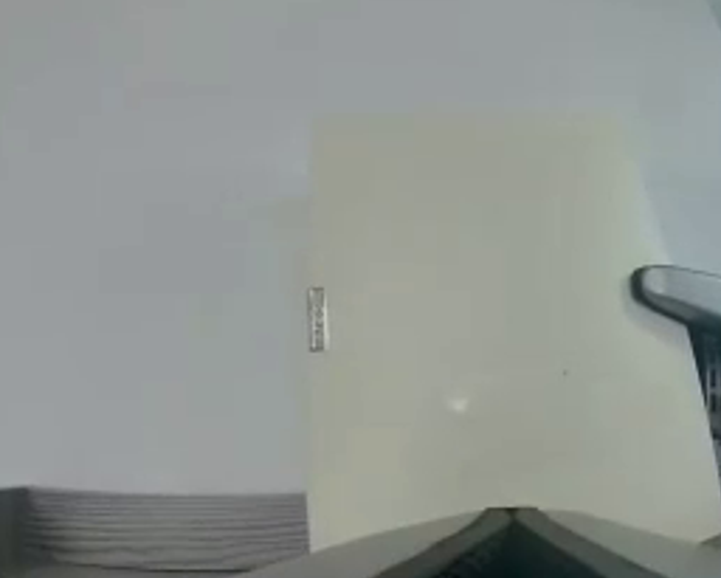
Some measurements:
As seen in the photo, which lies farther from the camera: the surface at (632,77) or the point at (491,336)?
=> The surface at (632,77)
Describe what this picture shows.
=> A gripper's camera looks at a large, smooth cream-coloured panel in front of a pale grey background, with a grey, streaked surface at the lower left and a rounded grey and black part at the right.
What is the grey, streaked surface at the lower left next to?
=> It is next to the lower left side of the cream-coloured panel.
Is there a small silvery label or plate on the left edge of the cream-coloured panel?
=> Yes, there is.
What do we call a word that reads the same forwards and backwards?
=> A word that reads the same in both directions is called a palindrome.
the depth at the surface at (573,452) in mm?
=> 207 mm
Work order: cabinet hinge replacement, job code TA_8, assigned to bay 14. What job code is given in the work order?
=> TA_8
